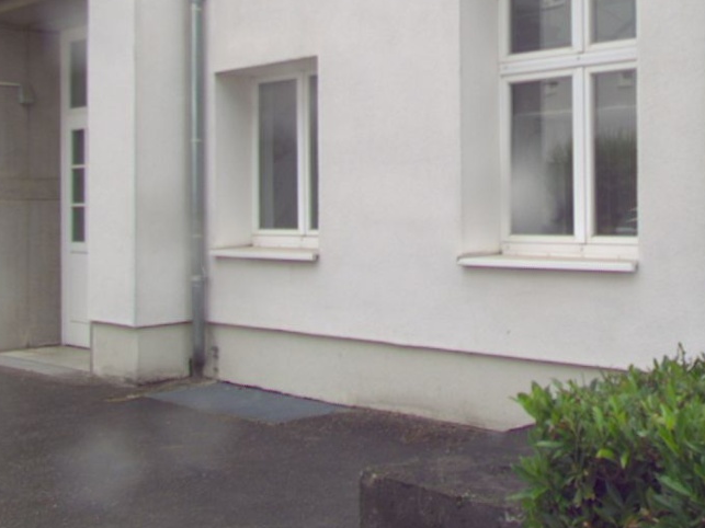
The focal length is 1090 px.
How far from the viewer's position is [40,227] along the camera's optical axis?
11580 millimetres

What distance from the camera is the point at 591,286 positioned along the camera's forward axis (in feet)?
20.3

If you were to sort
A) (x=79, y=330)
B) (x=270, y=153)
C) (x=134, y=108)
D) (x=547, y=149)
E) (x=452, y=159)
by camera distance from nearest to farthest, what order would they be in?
1. (x=452, y=159)
2. (x=547, y=149)
3. (x=134, y=108)
4. (x=270, y=153)
5. (x=79, y=330)

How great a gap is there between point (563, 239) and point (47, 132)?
20.4 feet

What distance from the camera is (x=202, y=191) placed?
358 inches

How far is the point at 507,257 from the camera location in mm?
7168

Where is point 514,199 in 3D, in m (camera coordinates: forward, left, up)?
(7.17, -1.08, 0.41)

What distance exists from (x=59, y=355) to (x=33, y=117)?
2403mm

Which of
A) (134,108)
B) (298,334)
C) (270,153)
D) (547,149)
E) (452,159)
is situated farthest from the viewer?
(270,153)

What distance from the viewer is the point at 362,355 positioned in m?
7.76

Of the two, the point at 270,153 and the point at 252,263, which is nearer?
the point at 252,263

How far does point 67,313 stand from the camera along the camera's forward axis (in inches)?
455

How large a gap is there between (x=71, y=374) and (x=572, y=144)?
5897mm

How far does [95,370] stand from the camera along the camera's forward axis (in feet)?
35.2

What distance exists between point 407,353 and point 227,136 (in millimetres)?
2720

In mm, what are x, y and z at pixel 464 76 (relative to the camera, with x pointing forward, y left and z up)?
(6942, -719, 1178)

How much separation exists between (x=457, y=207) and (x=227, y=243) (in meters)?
2.72

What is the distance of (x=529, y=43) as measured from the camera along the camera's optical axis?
280 inches

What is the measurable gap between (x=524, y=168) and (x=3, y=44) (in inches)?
248

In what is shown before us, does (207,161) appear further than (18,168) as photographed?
No

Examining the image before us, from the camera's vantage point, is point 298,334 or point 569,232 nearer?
point 569,232

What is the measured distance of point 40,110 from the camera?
11.5 m

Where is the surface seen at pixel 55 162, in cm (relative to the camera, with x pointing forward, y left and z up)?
(1164, 307, 104)
